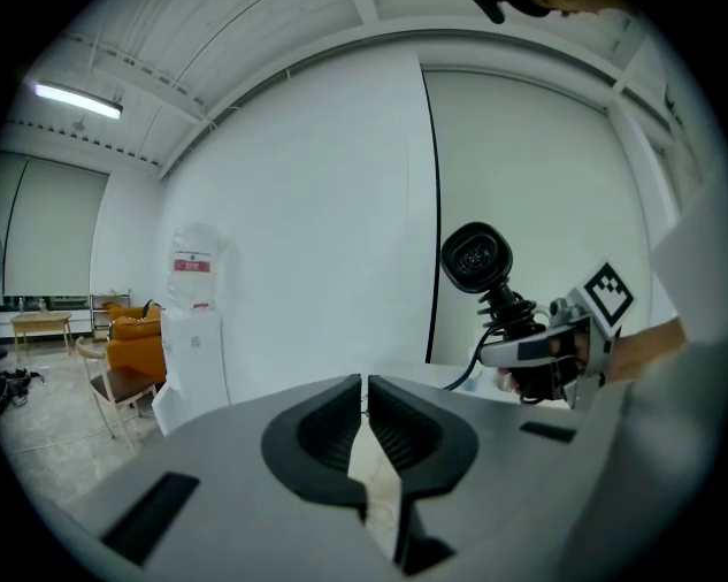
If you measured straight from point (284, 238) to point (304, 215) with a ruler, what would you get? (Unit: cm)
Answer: 13.2
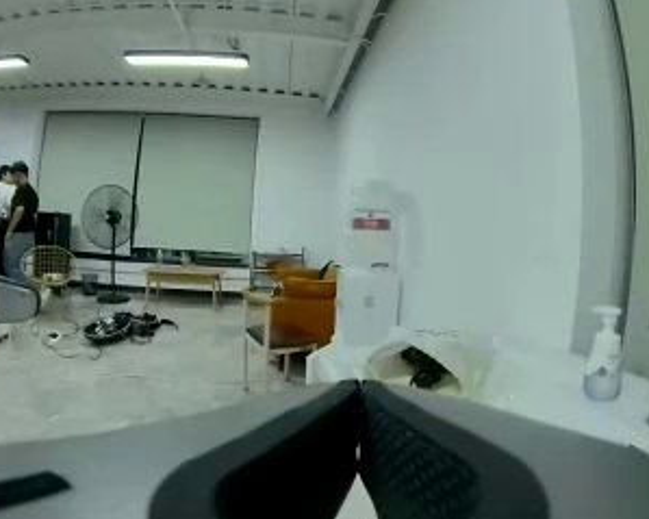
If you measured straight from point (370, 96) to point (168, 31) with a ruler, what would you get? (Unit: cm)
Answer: 195.7
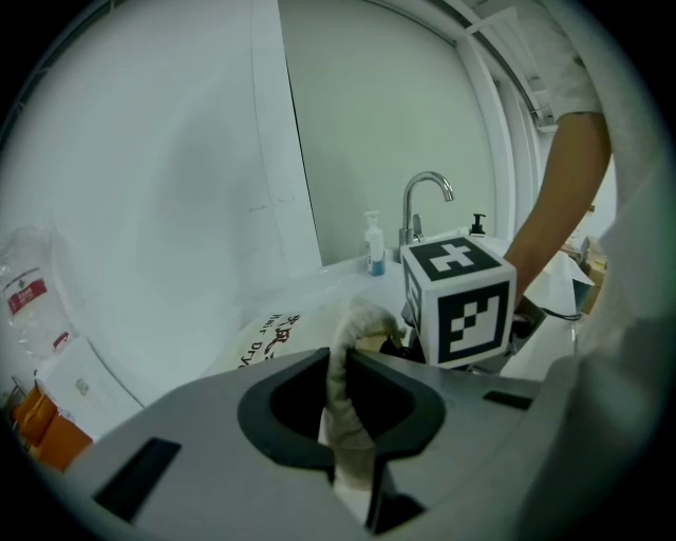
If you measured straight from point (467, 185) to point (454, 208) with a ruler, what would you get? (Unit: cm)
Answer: 20.3
